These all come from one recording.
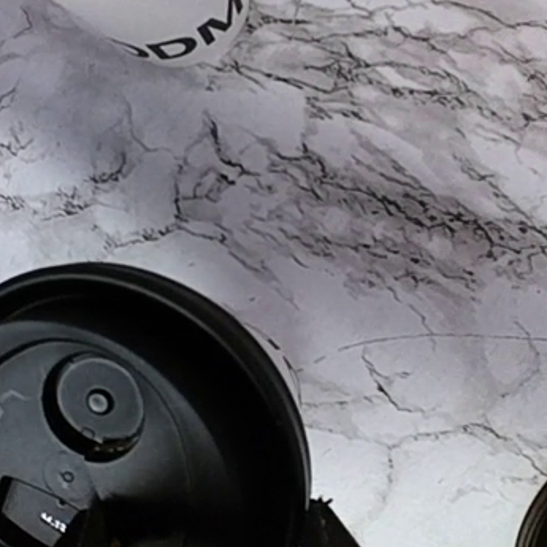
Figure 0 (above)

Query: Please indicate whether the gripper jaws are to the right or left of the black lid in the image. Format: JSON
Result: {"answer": "right"}
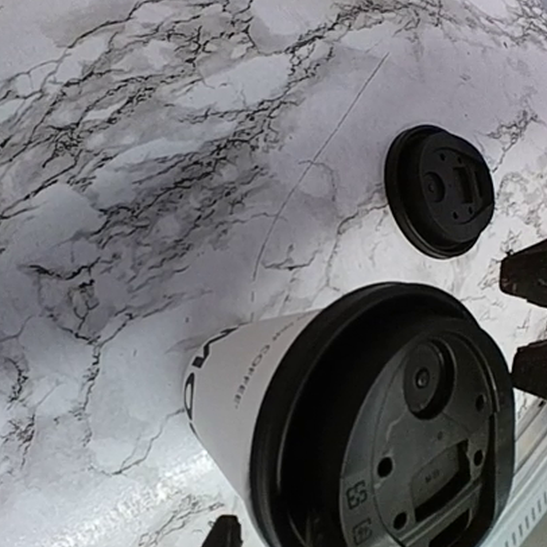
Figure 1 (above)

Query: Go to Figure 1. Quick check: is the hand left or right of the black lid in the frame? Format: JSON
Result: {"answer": "left"}
